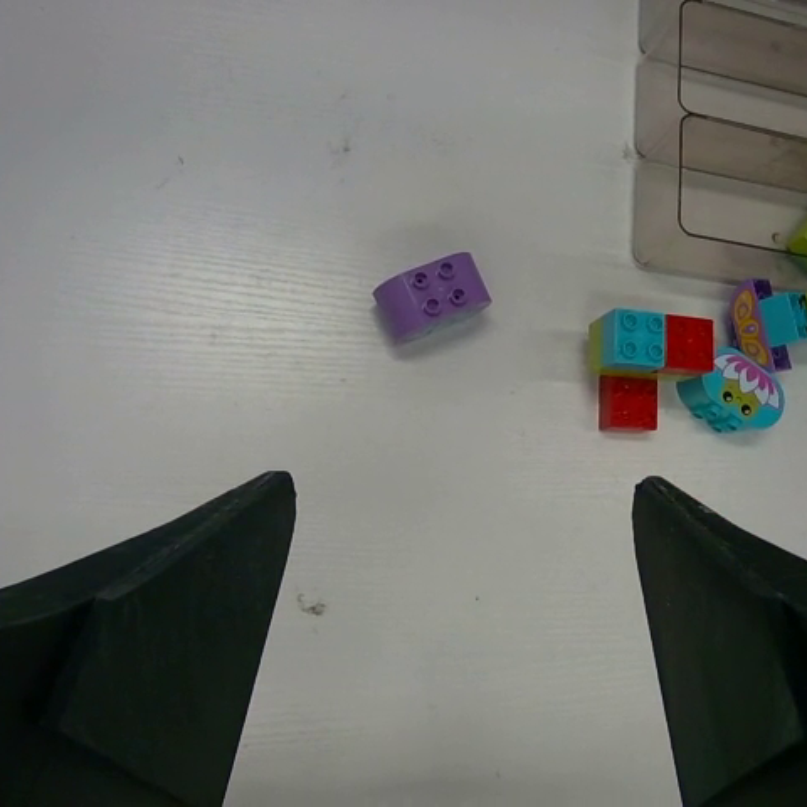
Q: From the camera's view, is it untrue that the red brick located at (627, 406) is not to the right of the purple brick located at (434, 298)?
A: yes
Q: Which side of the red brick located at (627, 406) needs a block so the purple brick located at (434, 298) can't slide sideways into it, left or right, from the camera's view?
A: left
